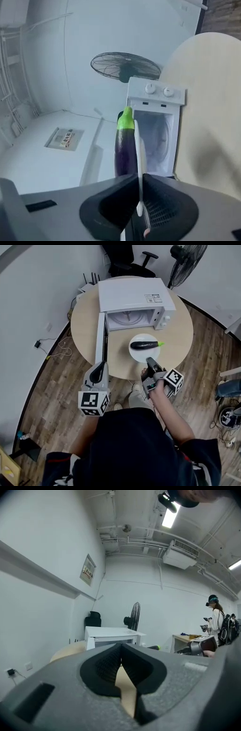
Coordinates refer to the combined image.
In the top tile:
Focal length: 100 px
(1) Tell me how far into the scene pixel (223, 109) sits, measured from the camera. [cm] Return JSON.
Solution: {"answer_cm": 16.7}
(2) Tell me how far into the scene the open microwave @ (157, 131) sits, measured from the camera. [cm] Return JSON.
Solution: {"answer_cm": 54.3}
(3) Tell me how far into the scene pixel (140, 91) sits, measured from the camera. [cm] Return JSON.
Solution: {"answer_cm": 34.5}
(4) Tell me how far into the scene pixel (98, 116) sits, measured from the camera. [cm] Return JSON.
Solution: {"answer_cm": 191.4}
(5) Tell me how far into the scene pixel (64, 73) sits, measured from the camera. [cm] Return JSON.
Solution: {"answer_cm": 157.9}
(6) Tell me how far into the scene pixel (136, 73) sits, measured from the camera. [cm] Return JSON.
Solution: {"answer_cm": 108.8}
